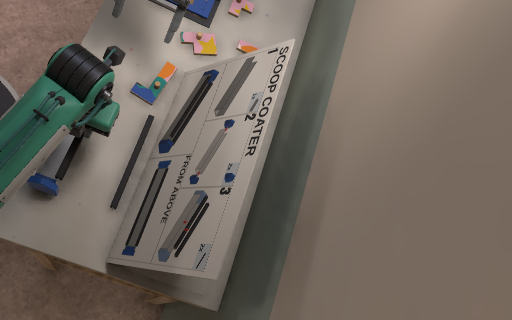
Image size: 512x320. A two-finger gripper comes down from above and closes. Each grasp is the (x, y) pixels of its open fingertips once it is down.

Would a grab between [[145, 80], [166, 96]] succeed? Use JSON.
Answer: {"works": true}

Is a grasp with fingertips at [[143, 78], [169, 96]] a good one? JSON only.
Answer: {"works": true}

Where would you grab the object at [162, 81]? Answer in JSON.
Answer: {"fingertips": [[145, 76], [169, 94]]}

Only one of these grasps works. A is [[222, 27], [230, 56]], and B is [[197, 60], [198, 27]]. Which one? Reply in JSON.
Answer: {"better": "B", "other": "misses"}

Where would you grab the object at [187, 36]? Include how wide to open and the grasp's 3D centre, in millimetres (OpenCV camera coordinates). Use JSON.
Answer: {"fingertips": [[197, 28], [200, 59]], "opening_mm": 74, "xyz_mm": [-124, -255, 1047]}

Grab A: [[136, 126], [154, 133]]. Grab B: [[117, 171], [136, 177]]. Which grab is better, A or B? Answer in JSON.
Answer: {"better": "B", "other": "off_balance"}

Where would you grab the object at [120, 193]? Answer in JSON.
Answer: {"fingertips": [[123, 157], [141, 164]]}

